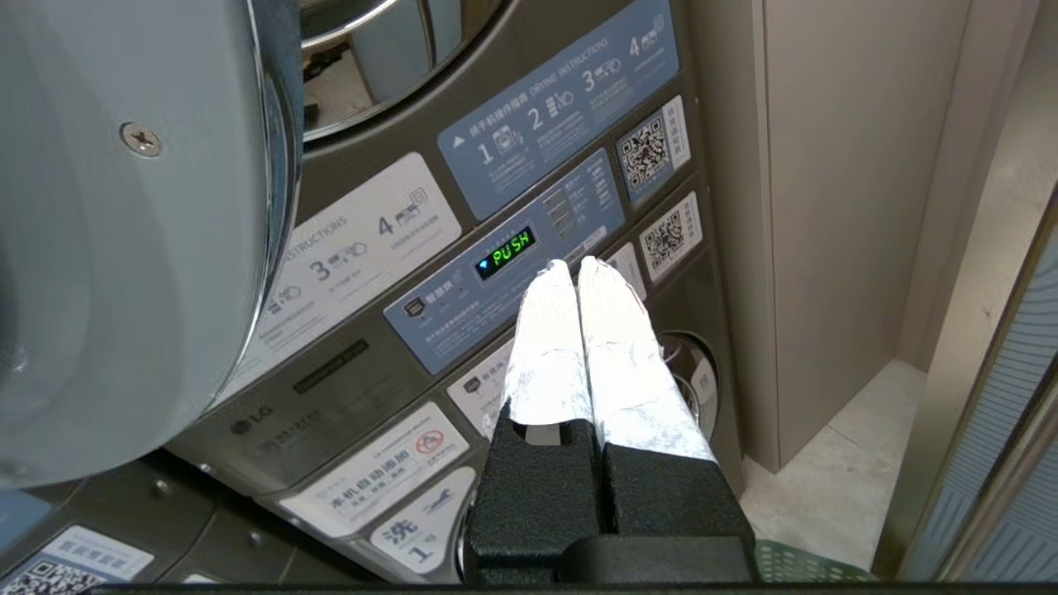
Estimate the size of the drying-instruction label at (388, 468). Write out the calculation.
Physical size ~ 18.8 cm
Endpoints: (307, 522), (453, 426)
Size in pixels = sqrt((453 - 307)**2 + (522 - 426)**2) = 175 px
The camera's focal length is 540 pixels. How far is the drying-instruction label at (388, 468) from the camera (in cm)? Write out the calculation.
Distance = focal length * physical size / size in pixels = 540 * 18.8 / 175 = 58.0 cm
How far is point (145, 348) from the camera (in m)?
0.169
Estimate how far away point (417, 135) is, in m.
0.435
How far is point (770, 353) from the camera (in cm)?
103.2
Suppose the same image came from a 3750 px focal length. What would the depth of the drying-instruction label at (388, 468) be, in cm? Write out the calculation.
Distance = focal length * physical size / size in pixels = 3750 * 18.8 / 175 = 402.9 cm
